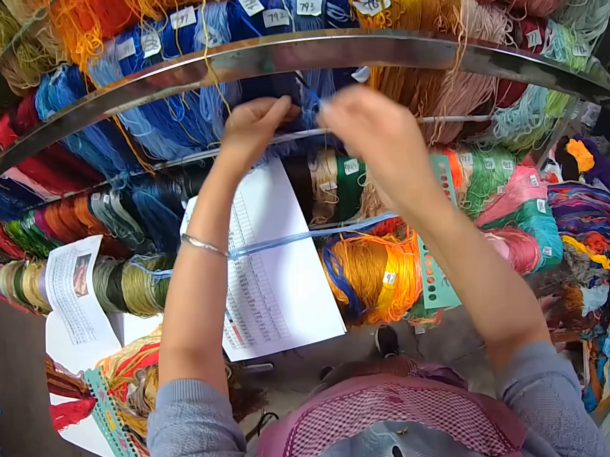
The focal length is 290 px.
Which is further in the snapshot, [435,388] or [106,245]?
[106,245]

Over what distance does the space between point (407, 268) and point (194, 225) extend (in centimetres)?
31.0

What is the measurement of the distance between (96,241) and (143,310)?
24.0 centimetres

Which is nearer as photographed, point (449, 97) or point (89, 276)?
point (449, 97)

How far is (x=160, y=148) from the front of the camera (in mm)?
387

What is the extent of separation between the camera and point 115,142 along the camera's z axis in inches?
13.82

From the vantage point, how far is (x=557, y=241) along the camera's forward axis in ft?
1.220

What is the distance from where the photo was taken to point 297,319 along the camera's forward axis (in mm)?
437

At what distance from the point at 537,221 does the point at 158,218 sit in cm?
73.8

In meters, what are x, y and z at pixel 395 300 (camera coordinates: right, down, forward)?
(0.150, 0.118, 0.450)

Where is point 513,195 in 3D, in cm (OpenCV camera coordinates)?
(39.4, -6.9, 43.8)

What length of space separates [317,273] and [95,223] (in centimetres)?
54.9

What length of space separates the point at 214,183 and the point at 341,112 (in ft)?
0.551

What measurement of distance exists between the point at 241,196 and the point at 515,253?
1.561ft

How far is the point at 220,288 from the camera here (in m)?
0.342

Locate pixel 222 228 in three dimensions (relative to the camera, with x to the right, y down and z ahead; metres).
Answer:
(-0.099, -0.001, 0.334)

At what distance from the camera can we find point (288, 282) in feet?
1.442

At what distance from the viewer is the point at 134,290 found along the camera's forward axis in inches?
18.60

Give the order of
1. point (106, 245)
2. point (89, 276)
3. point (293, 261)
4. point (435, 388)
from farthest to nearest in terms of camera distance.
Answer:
point (106, 245), point (89, 276), point (293, 261), point (435, 388)

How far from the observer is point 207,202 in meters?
0.321

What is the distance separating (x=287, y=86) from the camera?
0.338m

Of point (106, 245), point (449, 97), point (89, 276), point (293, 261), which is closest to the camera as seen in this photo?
point (449, 97)
